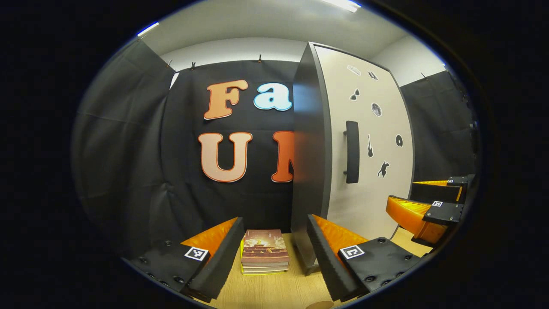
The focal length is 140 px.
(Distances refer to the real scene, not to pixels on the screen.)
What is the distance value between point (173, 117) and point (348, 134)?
0.912 meters

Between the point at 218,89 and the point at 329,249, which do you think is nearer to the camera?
the point at 329,249

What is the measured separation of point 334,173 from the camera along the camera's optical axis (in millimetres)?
271

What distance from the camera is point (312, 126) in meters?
0.356

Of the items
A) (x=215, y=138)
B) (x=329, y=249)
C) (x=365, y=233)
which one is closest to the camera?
(x=329, y=249)

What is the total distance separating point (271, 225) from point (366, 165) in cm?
64.4

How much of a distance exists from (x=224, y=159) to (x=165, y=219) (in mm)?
593

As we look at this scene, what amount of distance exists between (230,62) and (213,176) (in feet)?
2.939

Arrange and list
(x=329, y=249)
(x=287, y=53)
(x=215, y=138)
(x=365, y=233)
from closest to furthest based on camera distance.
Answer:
(x=329, y=249)
(x=365, y=233)
(x=215, y=138)
(x=287, y=53)

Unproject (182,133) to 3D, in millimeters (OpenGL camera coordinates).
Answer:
(-546, 157, -680)

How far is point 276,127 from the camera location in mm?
717

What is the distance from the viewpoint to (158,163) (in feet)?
2.006

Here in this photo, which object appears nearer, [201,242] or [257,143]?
[201,242]

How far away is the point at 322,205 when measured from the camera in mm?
278

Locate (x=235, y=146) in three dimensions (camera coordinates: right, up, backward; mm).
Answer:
(-198, 61, -698)

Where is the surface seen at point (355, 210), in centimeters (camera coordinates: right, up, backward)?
(19.8, -14.8, -26.5)

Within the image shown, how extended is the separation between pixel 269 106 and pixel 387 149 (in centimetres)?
64.3

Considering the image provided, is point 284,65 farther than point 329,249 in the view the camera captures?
Yes

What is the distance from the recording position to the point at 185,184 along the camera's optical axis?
690mm

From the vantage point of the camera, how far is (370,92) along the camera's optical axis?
0.280 meters

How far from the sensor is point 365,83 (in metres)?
0.282

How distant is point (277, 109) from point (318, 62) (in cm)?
46.2

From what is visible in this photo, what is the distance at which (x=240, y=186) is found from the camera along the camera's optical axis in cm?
69.5
